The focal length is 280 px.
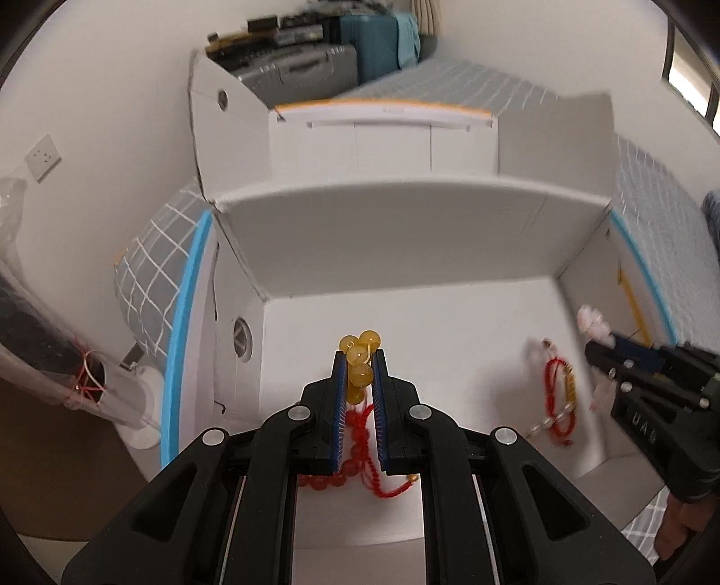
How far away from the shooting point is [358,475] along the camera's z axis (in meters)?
0.175

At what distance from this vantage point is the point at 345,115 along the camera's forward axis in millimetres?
322

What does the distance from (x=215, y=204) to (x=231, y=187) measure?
1.64 inches

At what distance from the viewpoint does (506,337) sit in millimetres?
230

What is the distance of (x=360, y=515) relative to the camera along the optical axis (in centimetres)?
15.8

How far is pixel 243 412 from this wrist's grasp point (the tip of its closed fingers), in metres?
0.102

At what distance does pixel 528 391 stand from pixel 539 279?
5.18 inches

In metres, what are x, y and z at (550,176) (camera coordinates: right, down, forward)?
(0.233, -0.144, 0.253)

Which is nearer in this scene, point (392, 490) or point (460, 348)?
point (392, 490)

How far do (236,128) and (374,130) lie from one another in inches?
8.12

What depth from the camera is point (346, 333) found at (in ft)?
0.775

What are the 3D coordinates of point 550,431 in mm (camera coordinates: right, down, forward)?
(172, 121, 180)

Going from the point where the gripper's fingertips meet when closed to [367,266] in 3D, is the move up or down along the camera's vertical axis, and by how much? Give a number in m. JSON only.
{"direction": "up", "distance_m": 0.059}

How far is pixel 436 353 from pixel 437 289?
0.065 m

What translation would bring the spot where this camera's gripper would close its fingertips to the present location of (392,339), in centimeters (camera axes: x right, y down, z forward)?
(3.0, 0.2, 10.2)

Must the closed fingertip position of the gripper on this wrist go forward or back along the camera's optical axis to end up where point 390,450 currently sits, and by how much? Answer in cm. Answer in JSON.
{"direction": "back", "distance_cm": 6.3}

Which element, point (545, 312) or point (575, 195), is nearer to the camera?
point (575, 195)

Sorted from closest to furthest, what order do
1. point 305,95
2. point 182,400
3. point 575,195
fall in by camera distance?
1. point 182,400
2. point 575,195
3. point 305,95

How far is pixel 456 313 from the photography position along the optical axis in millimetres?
244

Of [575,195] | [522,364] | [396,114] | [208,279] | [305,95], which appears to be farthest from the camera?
[305,95]

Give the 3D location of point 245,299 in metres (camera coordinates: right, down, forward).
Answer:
(-0.089, 0.002, 0.208)

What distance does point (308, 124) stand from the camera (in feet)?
1.060

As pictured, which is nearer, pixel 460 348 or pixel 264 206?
pixel 264 206

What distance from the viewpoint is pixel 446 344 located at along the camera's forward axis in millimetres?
229

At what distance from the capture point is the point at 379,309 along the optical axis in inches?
9.74

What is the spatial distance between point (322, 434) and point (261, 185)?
14.7 cm

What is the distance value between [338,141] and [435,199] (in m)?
0.236
